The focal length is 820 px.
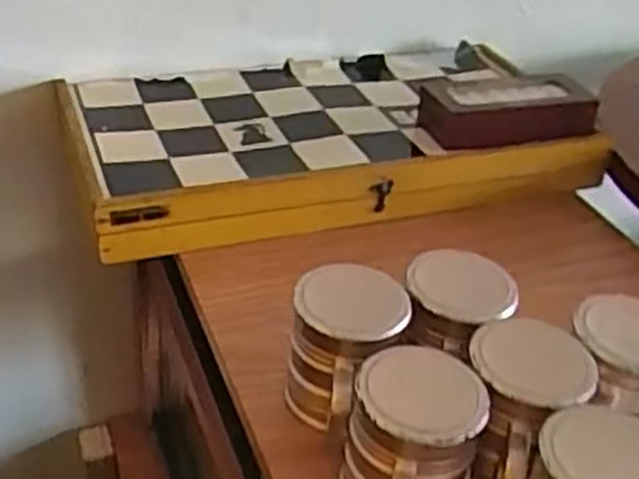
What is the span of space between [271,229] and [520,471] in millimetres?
314

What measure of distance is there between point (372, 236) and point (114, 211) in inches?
9.06

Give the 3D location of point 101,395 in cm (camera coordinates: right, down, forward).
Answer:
(-28.4, 20.3, 105.9)

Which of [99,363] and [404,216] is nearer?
[404,216]

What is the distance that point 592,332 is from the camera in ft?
1.691

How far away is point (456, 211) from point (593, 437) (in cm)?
34.7

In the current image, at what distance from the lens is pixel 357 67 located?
913mm

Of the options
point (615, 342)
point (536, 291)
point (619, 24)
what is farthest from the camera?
point (619, 24)

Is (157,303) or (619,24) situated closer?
(157,303)

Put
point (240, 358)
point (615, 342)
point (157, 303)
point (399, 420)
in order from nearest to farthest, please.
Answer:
point (399, 420)
point (615, 342)
point (240, 358)
point (157, 303)

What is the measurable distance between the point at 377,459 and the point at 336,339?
0.076 m

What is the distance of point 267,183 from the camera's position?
685mm

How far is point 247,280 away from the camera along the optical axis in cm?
66.7

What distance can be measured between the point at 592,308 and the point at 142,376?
2.212 feet

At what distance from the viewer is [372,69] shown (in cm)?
91.3

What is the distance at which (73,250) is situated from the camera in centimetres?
93.6

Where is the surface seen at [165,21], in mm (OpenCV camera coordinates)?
(-194, -275, 1026)

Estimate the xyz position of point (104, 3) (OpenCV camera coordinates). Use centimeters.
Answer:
(-26.2, -28.8, 98.8)

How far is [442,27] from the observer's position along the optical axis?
49.41 inches

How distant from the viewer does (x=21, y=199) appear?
0.886 meters

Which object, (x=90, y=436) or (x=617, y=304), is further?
(x=90, y=436)

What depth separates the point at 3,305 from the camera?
96.1cm

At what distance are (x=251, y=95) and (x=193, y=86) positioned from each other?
0.199ft
